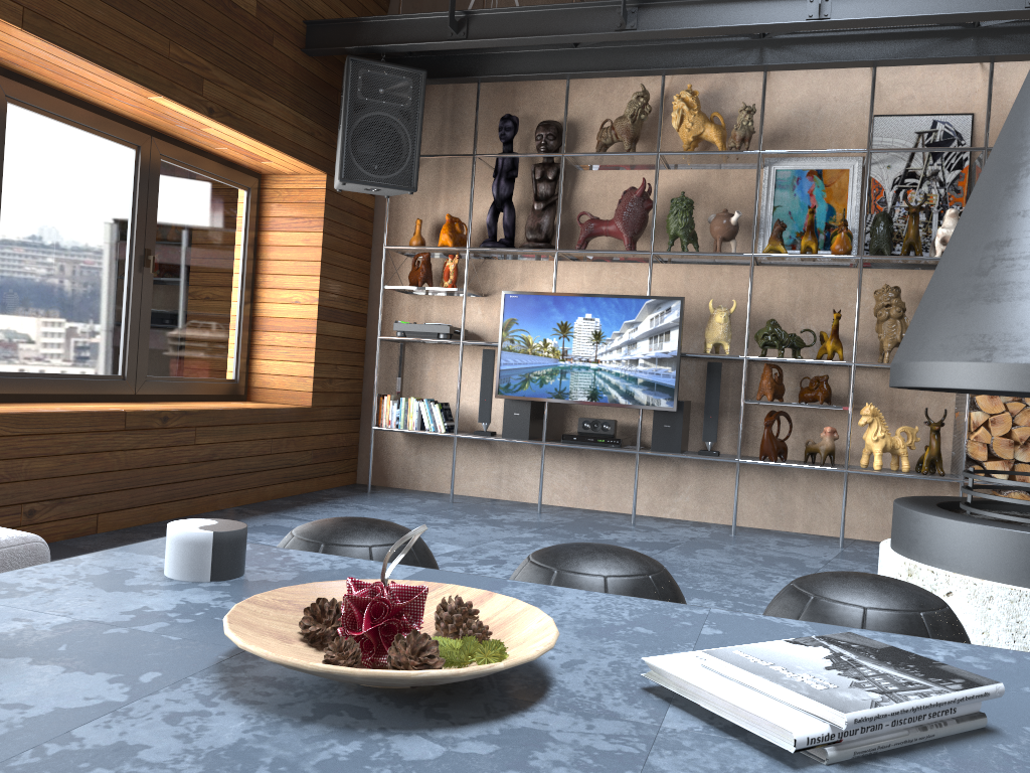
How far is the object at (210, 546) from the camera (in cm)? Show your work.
Endpoints: (165, 550), (245, 550)
Actual size ≈ 13.4 cm
Size in pixels = 245 − 165 = 80 px
Focal length ≈ 890 px
Depth = focal length × actual size / size in pixels = 890 × 13.4 / 80 = 149.1 cm
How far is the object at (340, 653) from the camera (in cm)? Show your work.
Endpoints: (323, 655), (361, 655)
Actual size ≈ 4.1 cm
Size in pixels = 361 − 323 = 38 px
Depth = focal length × actual size / size in pixels = 890 × 4.1 / 38 = 96.0 cm
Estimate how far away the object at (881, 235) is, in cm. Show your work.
Endpoints: (882, 210), (881, 255)
Actual size ≈ 24.8 cm
Size in pixels = √((882 − 881)² + (255 − 210)²) = 45 px
Depth = focal length × actual size / size in pixels = 890 × 24.8 / 45 = 490.5 cm
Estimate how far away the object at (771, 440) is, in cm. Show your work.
Endpoints: (781, 410), (772, 462)
Actual size ≈ 29.3 cm
Size in pixels = √((781 − 772)² + (462 − 410)²) = 53 px
Depth = focal length × actual size / size in pixels = 890 × 29.3 / 53 = 492.0 cm
